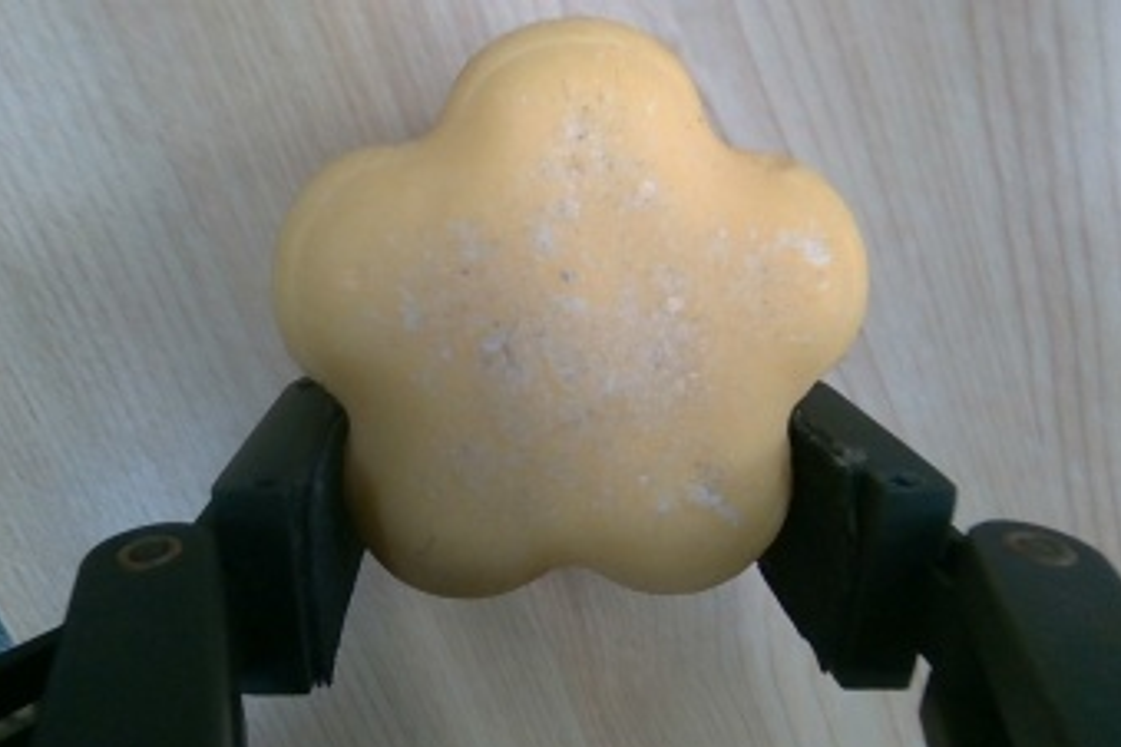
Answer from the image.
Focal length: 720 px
**Does the flower-shaped soap measure wider than 3.5 centimeters across?
A. No
B. Yes**
B

**distance from camera to the flower-shaped soap?
A. 7 centimeters
B. 13 centimeters**
A

